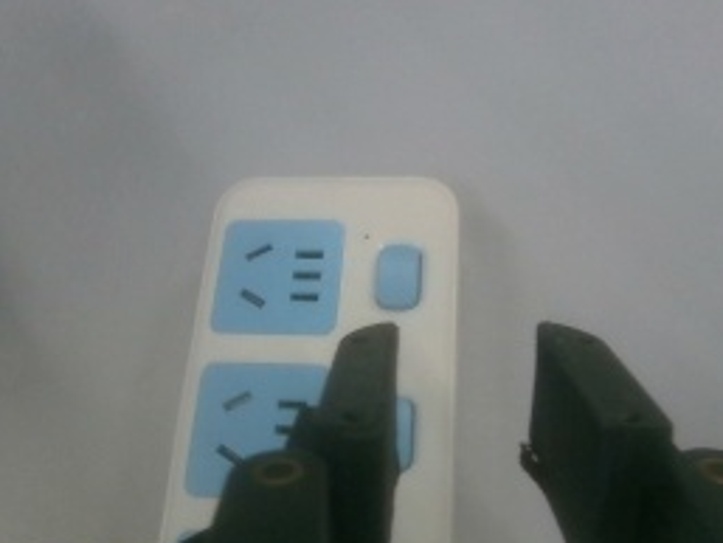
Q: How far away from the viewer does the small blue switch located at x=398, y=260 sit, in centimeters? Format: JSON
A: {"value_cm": 16.3}
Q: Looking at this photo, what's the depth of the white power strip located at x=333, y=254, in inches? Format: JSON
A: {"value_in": 6.6}
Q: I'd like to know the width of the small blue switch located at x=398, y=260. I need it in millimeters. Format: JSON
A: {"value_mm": 12}
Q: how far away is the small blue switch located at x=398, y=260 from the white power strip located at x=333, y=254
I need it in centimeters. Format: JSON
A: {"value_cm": 1.8}
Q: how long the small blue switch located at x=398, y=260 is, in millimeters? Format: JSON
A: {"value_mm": 17}
